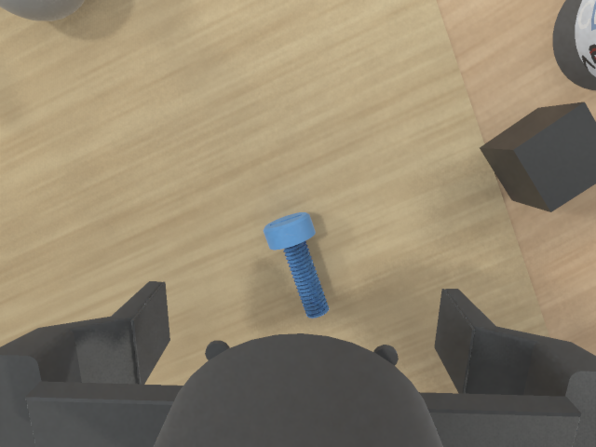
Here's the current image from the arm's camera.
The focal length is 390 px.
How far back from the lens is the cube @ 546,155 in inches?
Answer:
6.1 inches
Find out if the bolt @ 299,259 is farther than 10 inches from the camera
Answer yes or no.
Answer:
No
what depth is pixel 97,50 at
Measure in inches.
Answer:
7.0 inches
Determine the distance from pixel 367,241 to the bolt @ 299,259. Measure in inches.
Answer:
1.5 inches
